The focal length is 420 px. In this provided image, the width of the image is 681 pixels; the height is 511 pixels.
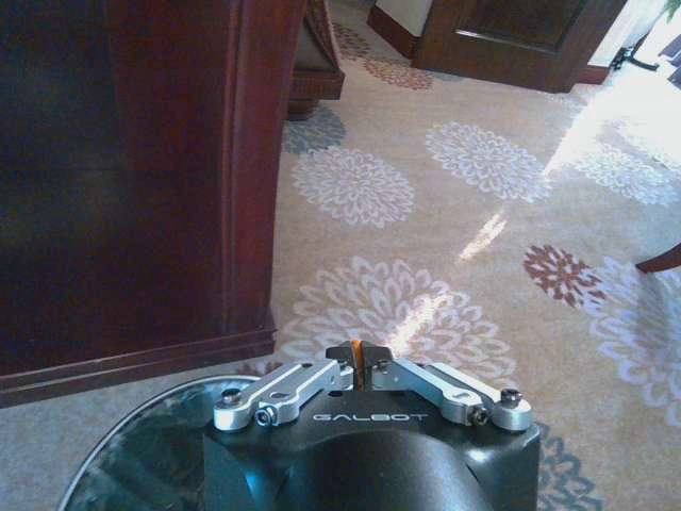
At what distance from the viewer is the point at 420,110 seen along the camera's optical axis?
1501mm

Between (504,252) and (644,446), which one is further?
(504,252)

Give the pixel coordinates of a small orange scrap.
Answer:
(358, 356)

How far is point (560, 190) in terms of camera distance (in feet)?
4.328

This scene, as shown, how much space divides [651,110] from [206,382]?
2649mm

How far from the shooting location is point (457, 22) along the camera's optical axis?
1.704 m

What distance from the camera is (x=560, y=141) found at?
5.232 feet

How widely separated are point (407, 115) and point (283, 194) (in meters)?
0.670

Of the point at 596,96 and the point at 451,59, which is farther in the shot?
the point at 596,96

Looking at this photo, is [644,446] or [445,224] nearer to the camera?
[644,446]

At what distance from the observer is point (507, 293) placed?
3.019 ft

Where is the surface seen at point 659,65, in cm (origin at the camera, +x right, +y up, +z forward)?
(221.2, 132.2, 283.5)

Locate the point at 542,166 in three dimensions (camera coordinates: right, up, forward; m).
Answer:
(0.700, 0.312, 1.409)

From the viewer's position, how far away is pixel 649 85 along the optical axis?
2.481m

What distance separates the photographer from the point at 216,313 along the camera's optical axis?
0.606 m

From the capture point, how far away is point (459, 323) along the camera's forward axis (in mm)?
829

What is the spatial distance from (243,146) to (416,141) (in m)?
0.972

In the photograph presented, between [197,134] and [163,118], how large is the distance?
3.6cm
